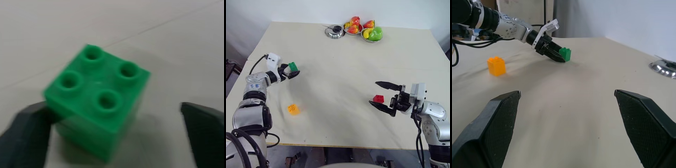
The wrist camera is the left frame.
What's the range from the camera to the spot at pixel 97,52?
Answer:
0.093 m
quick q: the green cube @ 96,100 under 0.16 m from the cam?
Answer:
yes
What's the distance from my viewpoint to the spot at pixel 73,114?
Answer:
0.080 m
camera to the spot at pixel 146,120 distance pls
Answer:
0.108 m
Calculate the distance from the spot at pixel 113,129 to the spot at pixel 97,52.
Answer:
0.036 m
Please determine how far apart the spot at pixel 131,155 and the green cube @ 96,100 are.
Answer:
0.039 m
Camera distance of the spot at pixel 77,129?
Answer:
0.090 m
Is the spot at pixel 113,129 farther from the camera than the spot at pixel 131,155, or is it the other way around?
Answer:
the spot at pixel 131,155
